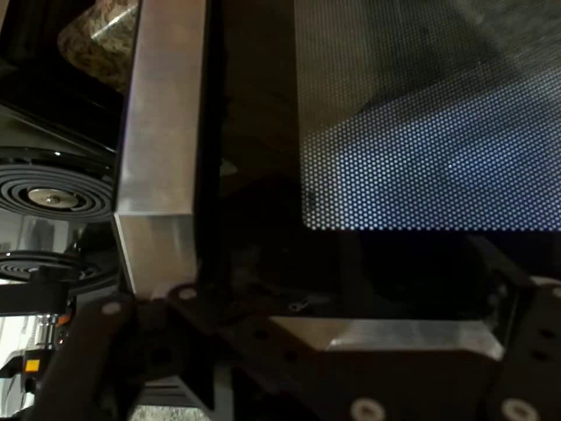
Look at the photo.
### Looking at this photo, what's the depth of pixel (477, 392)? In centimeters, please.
8.5 cm.

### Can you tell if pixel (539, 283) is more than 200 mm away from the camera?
No.

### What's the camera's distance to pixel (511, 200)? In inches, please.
6.5 in.

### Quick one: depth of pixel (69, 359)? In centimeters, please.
8.7 cm.

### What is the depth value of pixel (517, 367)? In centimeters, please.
8.3 cm.

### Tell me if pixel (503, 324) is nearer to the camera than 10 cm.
No.

